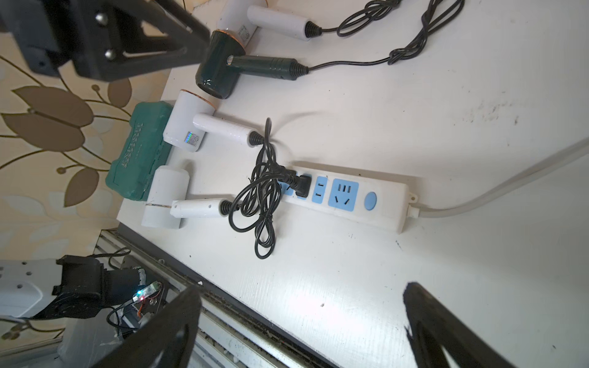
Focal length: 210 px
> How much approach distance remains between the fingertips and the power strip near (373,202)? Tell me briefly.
13.3 centimeters forward.
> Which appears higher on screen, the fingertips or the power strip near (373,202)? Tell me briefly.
In the image, the power strip near (373,202) appears higher than the fingertips.
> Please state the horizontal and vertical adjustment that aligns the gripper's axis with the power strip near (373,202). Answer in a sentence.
Go 8.2 centimeters right and 3.5 centimeters down.
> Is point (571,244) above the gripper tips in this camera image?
Yes.
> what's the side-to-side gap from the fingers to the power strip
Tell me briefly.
About 8.2 centimeters right, I think.
